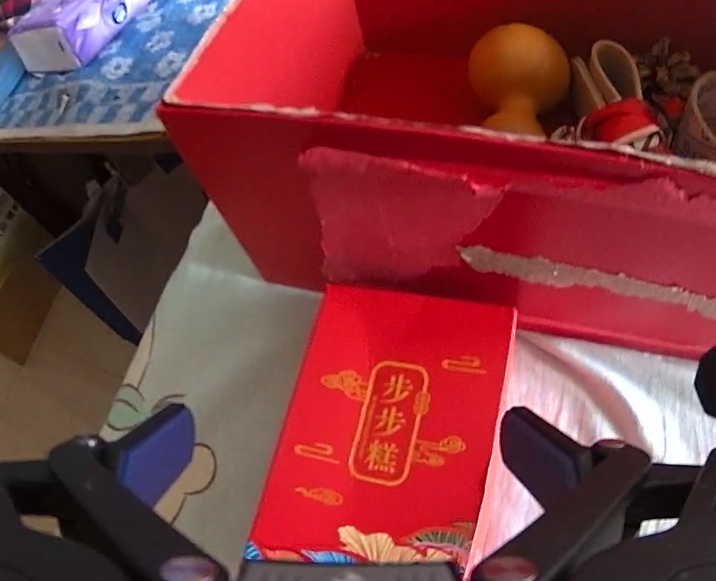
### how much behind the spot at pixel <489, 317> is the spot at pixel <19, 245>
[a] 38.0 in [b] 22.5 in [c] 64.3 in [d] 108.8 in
[a] 38.0 in

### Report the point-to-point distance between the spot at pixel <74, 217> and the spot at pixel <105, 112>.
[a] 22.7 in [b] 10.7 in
[a] 22.7 in

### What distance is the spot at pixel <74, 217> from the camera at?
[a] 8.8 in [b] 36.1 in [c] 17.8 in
[b] 36.1 in

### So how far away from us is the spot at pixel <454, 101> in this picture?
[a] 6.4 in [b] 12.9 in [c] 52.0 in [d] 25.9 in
[b] 12.9 in

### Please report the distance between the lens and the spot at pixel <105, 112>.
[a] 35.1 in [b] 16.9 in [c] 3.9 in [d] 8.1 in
[b] 16.9 in

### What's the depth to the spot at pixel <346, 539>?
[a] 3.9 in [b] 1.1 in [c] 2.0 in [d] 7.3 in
[d] 7.3 in

